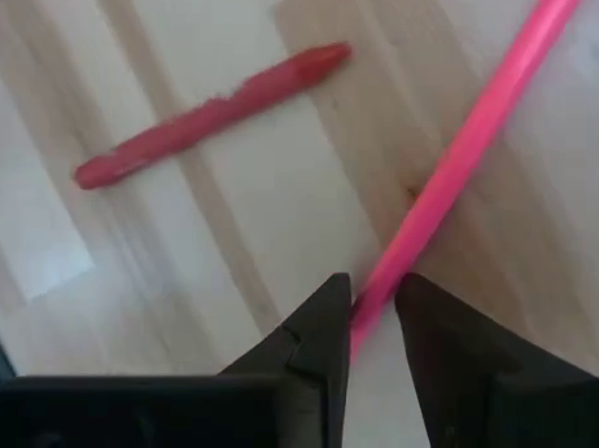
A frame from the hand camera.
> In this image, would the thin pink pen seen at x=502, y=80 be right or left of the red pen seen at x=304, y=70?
right
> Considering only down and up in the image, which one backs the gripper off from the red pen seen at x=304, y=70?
down
